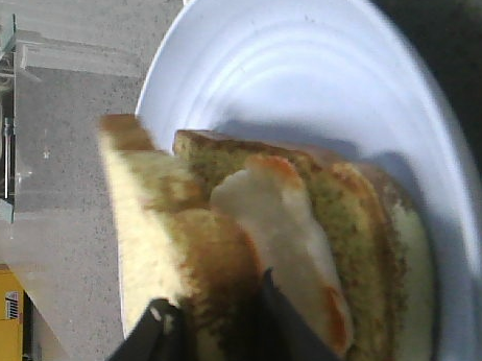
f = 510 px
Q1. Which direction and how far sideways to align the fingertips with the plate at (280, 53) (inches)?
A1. 0.9in to the right.

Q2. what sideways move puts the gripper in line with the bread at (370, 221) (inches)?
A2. 1.5in to the right.

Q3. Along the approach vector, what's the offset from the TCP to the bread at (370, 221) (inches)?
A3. About 0.9in.

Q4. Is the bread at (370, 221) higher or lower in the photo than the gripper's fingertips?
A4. Higher.

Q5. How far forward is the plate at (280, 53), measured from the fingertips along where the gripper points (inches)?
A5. About 3.9in.

